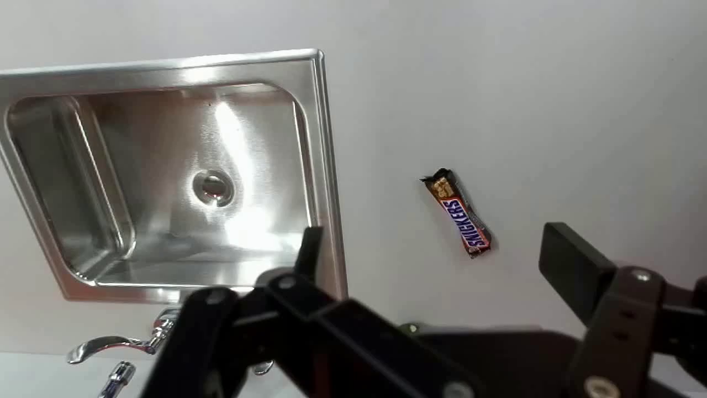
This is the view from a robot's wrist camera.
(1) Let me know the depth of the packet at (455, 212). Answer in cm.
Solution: About 50.4 cm from the camera.
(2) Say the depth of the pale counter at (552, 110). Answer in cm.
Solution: It's 44.8 cm away.
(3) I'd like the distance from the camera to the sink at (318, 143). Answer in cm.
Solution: 49.3 cm or so.
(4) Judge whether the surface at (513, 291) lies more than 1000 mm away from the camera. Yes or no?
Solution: No
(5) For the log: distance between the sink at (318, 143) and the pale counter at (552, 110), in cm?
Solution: 26.7 cm or so.
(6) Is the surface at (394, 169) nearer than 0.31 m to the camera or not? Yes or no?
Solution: No
